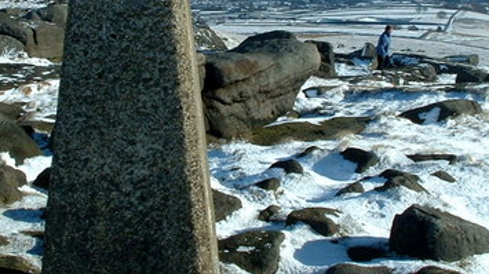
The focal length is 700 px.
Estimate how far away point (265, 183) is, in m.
9.328
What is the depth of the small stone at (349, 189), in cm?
953.9
